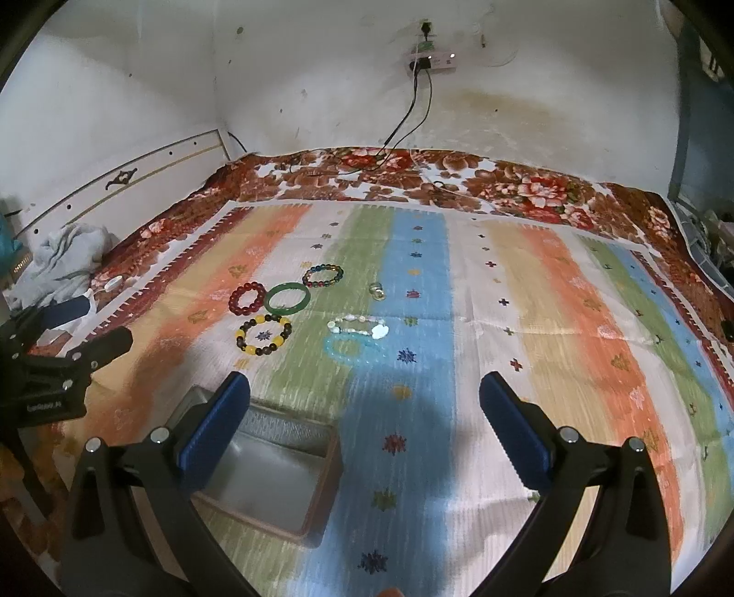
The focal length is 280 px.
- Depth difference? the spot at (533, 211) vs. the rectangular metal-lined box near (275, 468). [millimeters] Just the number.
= 500
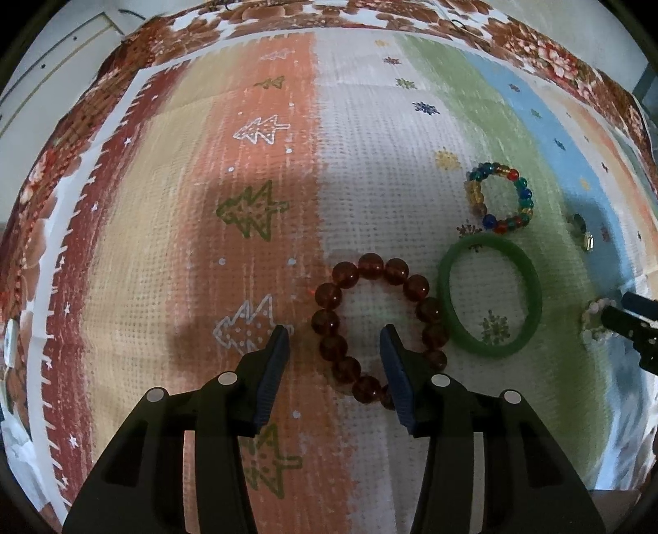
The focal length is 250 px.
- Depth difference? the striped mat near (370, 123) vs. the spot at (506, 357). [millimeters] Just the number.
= 54
